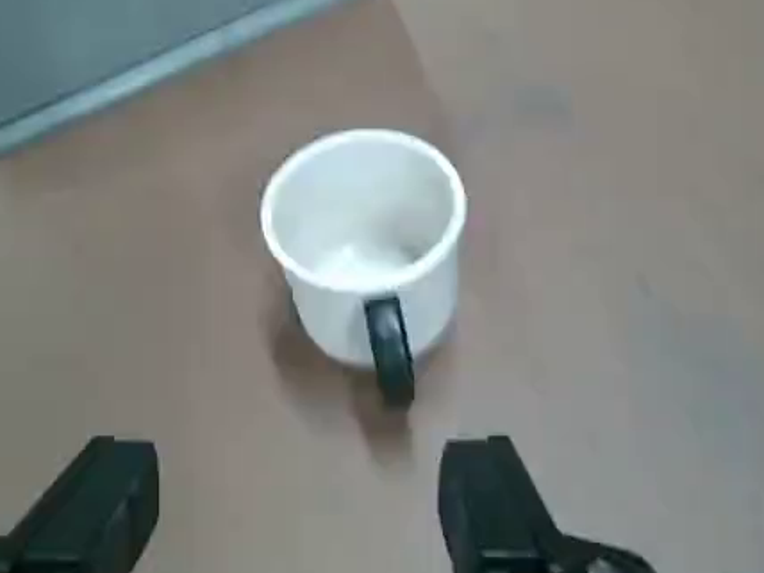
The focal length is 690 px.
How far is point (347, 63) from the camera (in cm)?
51.9
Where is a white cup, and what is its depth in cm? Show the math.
Pixel: (365, 209)
Endpoints: (346, 363), (372, 130)
Size in pixels = √((372 − 346)² + (363 − 130)²) = 234 px
True size ≈ 11.8 cm
Distance = focal length × true size / size in pixels = 690 × 11.8 / 234 = 34.8 cm
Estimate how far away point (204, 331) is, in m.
0.391
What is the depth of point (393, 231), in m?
0.386
